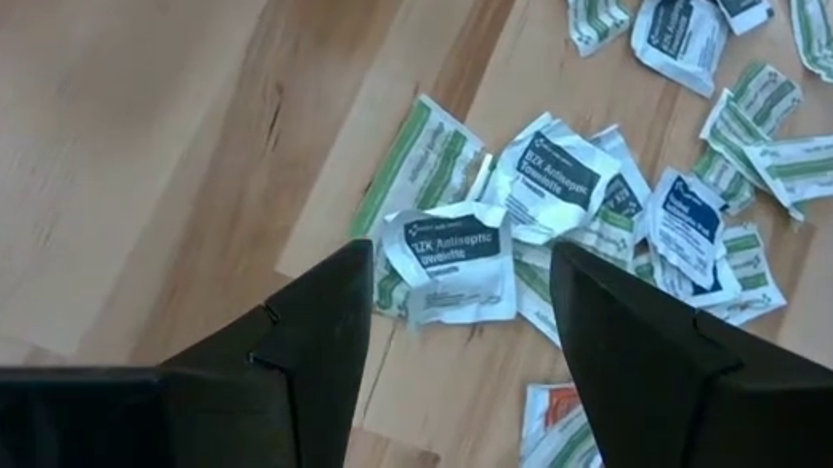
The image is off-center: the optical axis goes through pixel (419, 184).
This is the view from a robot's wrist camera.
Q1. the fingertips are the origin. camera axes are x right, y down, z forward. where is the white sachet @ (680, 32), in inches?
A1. 4.7, -3.7, 5.7

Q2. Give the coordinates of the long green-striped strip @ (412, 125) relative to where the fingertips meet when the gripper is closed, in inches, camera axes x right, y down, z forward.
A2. -0.5, -1.6, 3.6

